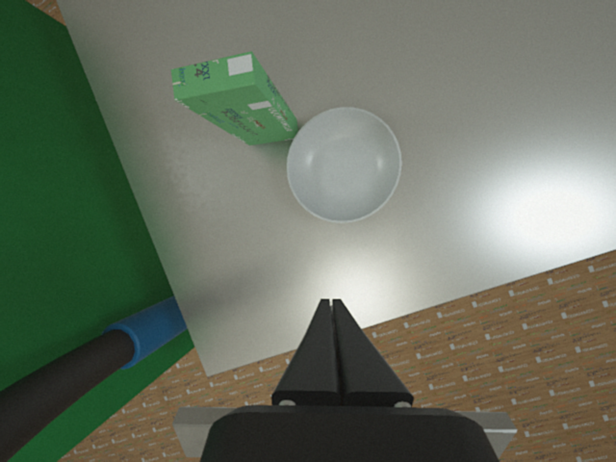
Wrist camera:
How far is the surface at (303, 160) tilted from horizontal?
Approximately 38 deg

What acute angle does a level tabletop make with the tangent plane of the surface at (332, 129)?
Approximately 37 deg

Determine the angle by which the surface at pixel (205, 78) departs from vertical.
Approximately 90 deg

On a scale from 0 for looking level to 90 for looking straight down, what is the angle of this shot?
Approximately 79 deg

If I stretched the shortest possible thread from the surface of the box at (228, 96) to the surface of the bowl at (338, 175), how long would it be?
Approximately 6 millimeters

